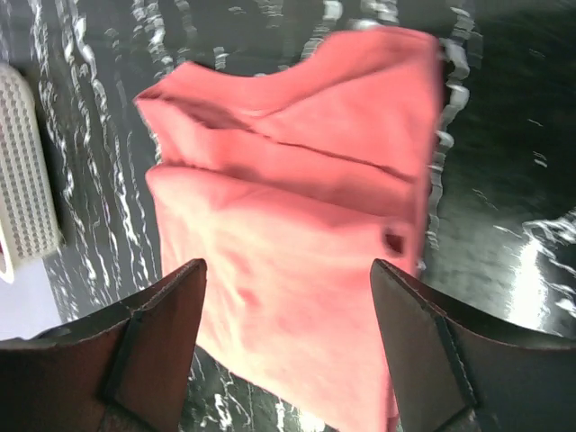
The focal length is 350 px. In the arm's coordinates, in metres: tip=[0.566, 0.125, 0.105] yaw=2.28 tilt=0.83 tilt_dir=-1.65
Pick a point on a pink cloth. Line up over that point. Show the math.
Pink cloth: at (289, 180)
Going straight down, the gripper lands at: (355, 226)
Error right in the picture ≈ -0.062 m
Error up in the picture ≈ 0.015 m
Picture right, in the arm's axes = (cos(yaw), sin(yaw)) = (cos(2.28), sin(2.28)) = (-0.651, 0.759)
Picture up, in the arm's axes = (-sin(yaw), cos(yaw)) = (-0.759, -0.651)
Move = error right · picture right + error up · picture up = -0.062 · (-0.651, 0.759) + 0.015 · (-0.759, -0.651) = (0.029, -0.057) m
New position = tip + move = (0.566, 0.125) + (0.029, -0.057) = (0.595, 0.068) m
Length of the move = √(0.029² + (-0.057)²) = 0.064 m
Lined up already (within 0.02 m)? 0.064 ≥ 0.02, so no
